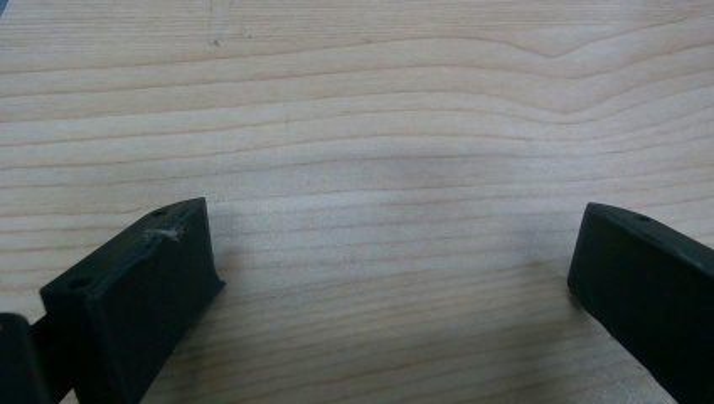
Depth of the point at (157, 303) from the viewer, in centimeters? Around 6.7 centimetres.
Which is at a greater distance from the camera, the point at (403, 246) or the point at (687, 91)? The point at (687, 91).
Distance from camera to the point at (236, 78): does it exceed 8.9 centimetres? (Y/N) Y.
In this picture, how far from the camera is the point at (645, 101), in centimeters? Around 12.5 centimetres.
